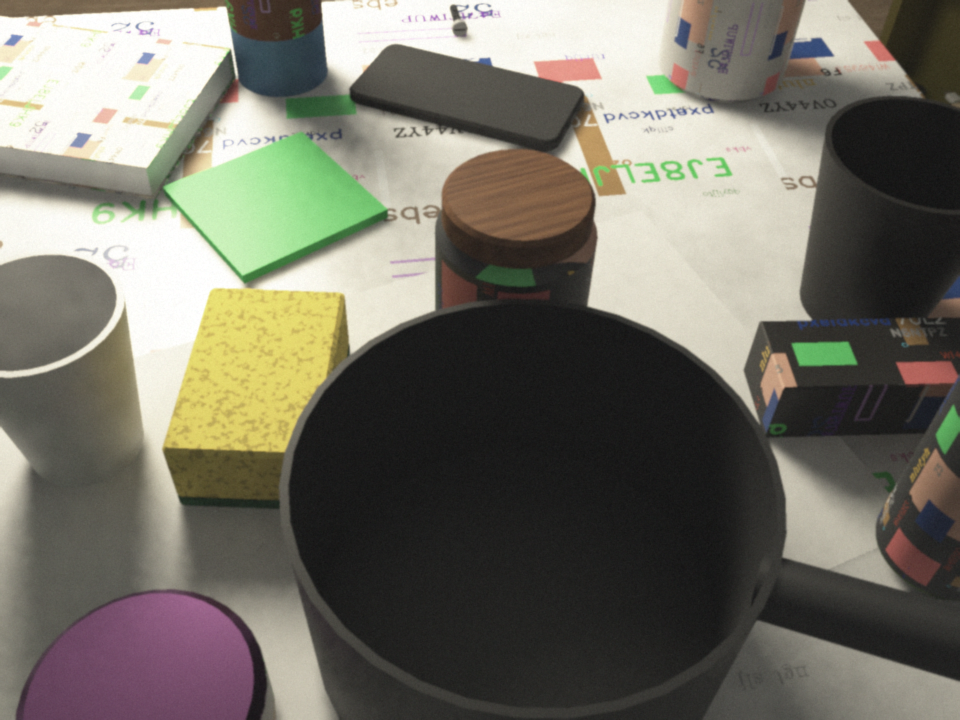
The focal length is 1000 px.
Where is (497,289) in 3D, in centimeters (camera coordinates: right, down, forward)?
(0.7, -2.8, 40.3)

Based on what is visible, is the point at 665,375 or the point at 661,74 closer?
the point at 665,375

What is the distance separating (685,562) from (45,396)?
0.27 m

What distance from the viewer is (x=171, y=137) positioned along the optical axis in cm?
59.3

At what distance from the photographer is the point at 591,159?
619 mm

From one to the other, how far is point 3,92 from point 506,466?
0.40m

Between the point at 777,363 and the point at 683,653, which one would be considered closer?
the point at 683,653

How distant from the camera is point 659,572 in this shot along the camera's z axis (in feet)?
1.38

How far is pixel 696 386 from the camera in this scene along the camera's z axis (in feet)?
1.25

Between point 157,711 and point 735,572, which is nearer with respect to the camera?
point 157,711

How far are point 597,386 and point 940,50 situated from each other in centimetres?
186.7

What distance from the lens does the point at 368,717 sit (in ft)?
1.09

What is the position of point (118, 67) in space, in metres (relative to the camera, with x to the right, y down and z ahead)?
(-0.227, -0.184, 0.632)

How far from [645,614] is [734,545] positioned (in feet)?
0.17

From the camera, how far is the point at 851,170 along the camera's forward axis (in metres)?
0.52

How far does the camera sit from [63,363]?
380 mm

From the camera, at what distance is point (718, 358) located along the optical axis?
20.03 inches
